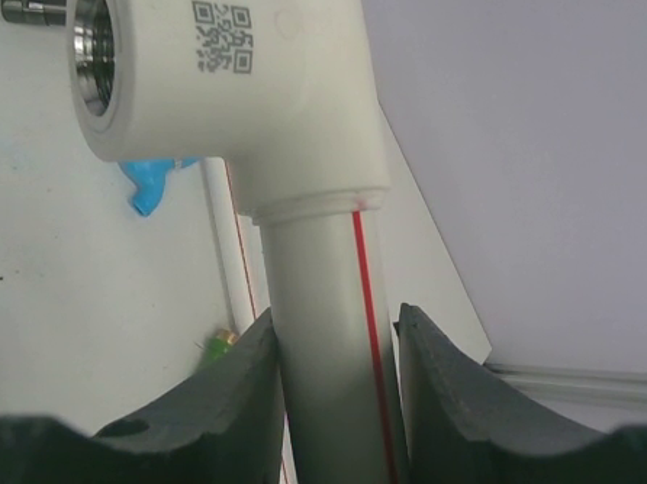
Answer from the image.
Distance of pixel (591, 413) from the lens in cm?
About 68.0 centimeters
What depth does the camera see pixel (57, 454) at in cm?
About 3.9 centimeters
Depth of pixel (430, 155) from the viewer in cm?
About 69.2 centimeters
Given pixel (280, 386) and pixel (122, 390), return the one closer to the camera.
Pixel (280, 386)
